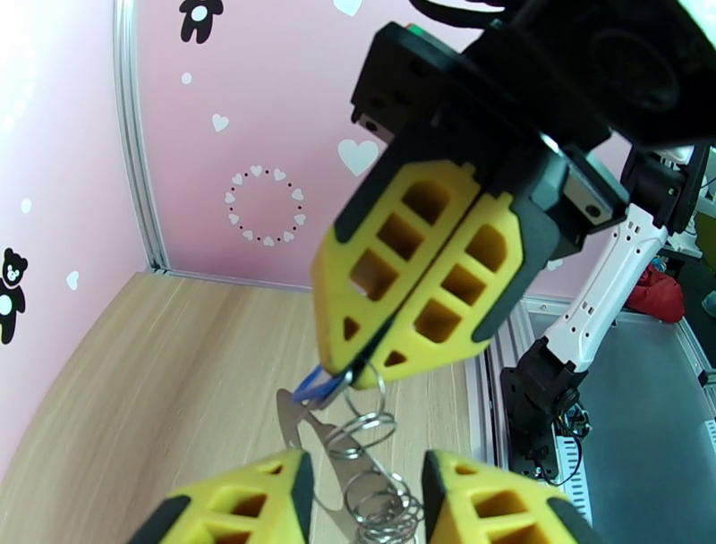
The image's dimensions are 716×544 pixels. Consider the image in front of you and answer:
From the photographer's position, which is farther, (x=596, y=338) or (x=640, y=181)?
(x=596, y=338)

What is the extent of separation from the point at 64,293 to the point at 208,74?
479 mm

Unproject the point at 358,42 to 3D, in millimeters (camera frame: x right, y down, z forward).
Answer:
(-13, -380, 506)

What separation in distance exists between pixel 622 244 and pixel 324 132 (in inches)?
19.31

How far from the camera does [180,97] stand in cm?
57.9

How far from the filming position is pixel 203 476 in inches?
15.33

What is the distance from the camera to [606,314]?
354mm

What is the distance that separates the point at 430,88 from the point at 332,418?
1.487ft

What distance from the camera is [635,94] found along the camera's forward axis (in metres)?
0.05

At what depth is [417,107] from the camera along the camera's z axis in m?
0.11

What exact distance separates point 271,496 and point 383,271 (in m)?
0.06

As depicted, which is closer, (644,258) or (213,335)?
(644,258)

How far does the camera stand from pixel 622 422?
46.0 centimetres

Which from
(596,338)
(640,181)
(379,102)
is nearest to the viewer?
(379,102)

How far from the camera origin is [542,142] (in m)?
0.09

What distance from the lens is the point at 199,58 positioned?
0.53 meters

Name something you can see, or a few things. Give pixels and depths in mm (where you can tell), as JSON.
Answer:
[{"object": "flat silver plate", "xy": [335, 388], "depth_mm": 98}, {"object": "keyring", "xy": [363, 429]}]

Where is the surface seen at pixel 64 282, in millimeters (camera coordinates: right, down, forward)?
(-550, 2, 503)
